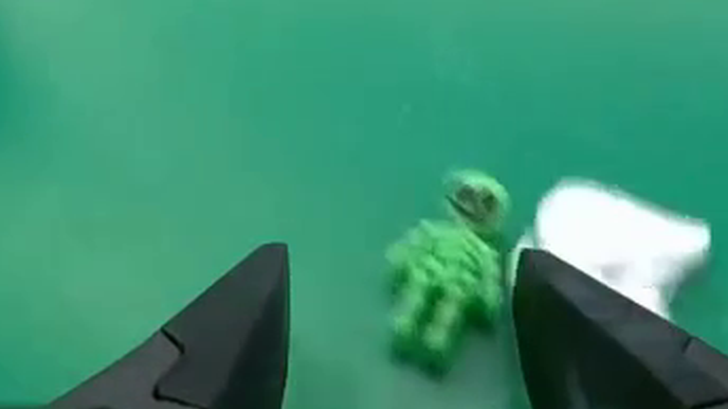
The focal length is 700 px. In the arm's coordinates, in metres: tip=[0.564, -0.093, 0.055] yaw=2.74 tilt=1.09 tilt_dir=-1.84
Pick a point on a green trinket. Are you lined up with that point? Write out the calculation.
Green trinket: at (443, 287)
Spot straight below the gripper: (422, 342)
Offset right in the image ~ 0.006 m
Offset up in the image ~ 0.010 m
Image right, in the arm's axes = (cos(yaw), sin(yaw)) = (cos(2.74), sin(2.74)) = (-0.920, 0.391)
Image up, in the arm's axes = (-sin(yaw), cos(yaw)) = (-0.391, -0.920)
Move = offset right * image right + offset up * image up = 0.006 * (-0.920, 0.391) + 0.010 * (-0.391, -0.920) = (-0.009, -0.007) m
Goal = tip + move = (0.564, -0.093) + (-0.009, -0.007) = (0.555, -0.100) m
Length of the move = sqrt((-0.009)**2 + (-0.007)**2) = 0.011 m
Lined up (within 0.02 m)? 0.011 < 0.02, so yes
